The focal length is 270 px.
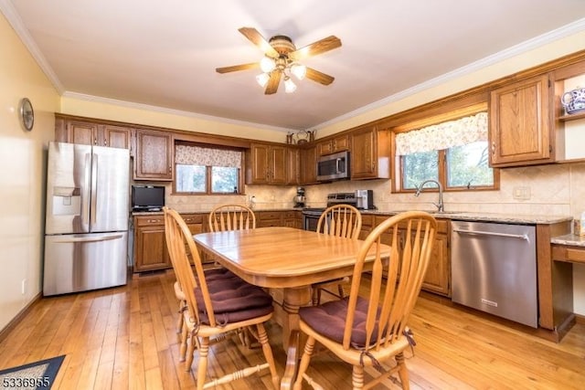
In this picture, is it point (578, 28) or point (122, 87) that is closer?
point (578, 28)

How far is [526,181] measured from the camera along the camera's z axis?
250 cm

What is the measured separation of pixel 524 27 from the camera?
7.28 ft

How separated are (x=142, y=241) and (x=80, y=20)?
98.0 inches

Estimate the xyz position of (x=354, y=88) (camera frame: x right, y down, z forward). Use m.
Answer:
(0.79, -1.36, 3.42)

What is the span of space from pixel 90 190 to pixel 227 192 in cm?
212

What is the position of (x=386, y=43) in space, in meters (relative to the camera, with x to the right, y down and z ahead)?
(0.85, -1.37, 2.43)

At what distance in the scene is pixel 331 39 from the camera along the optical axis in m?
1.88

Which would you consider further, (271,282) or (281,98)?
(281,98)

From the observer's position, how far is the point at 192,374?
5.14 feet

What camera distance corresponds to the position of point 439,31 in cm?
226

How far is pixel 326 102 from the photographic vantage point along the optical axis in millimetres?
3955

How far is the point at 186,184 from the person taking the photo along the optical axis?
14.7 feet

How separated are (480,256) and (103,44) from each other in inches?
150

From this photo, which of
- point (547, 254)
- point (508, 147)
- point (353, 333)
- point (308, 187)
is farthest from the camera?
point (308, 187)

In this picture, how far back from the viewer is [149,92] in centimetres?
351

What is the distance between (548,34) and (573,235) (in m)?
1.70

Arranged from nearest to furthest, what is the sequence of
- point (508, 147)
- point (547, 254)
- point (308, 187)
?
point (547, 254) < point (508, 147) < point (308, 187)

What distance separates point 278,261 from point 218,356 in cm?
96

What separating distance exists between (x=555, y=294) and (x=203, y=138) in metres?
4.37

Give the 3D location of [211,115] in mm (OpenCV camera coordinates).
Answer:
(-1360, -1337, 4508)

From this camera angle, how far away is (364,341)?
3.53 ft

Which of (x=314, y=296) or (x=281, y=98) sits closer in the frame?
(x=314, y=296)
